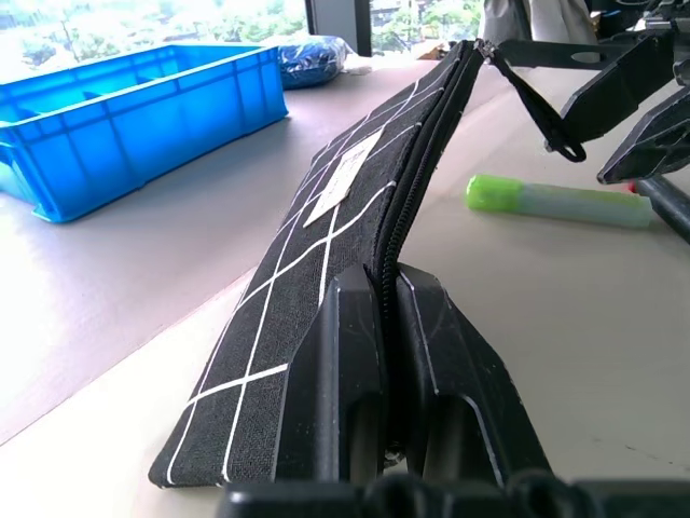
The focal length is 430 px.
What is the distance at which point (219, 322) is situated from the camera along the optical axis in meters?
0.243

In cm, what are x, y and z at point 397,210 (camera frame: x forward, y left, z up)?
(10.0, -1.2, 1.1)

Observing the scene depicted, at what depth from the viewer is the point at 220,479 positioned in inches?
4.72

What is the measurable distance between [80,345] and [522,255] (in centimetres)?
26.2

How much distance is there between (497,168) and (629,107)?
0.128m

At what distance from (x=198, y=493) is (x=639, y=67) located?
289 mm

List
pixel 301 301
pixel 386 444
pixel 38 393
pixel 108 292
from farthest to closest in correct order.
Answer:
pixel 108 292, pixel 38 393, pixel 301 301, pixel 386 444

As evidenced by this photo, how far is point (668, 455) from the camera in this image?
155 mm

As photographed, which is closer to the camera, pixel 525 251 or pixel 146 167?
pixel 525 251

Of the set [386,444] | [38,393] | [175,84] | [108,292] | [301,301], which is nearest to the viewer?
[386,444]

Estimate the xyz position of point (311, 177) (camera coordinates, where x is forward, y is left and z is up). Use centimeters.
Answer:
(22.2, 1.7, 4.3)

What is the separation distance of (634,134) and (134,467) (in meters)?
0.284

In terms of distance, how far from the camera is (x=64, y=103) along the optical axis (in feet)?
1.680

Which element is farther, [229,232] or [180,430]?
[229,232]

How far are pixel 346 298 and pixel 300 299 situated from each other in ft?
0.201

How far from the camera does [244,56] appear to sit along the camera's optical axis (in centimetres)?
46.4

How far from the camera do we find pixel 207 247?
1.022 feet

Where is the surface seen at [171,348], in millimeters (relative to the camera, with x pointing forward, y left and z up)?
(229, 93, -47)

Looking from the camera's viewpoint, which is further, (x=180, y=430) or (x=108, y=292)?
(x=108, y=292)

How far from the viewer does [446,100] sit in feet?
0.388

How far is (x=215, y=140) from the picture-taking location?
0.472 m

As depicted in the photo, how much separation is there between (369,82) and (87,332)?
569 millimetres

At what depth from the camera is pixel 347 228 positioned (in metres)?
0.128
